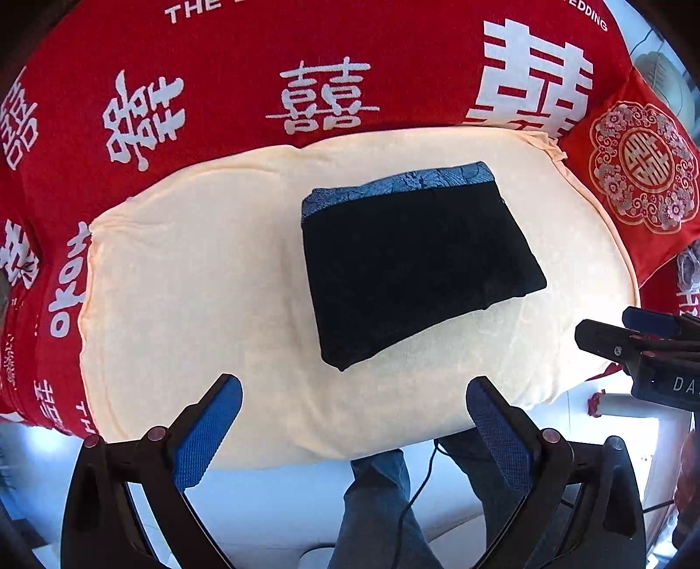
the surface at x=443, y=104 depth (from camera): 38.2 cm.
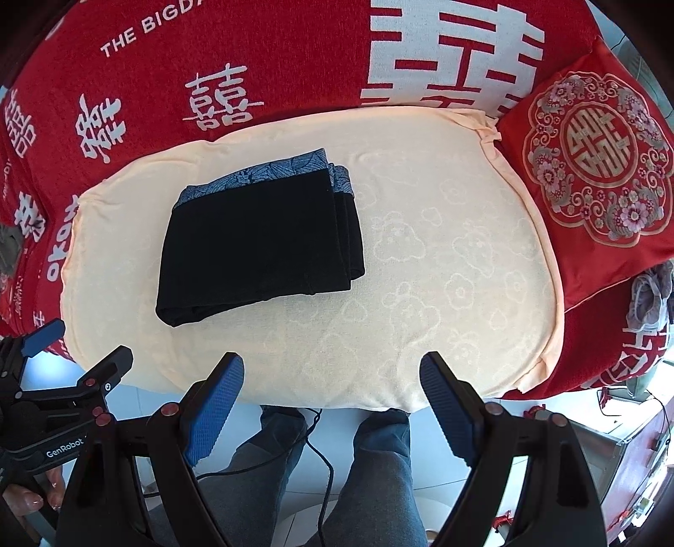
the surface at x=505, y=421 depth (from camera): 6.2 cm.
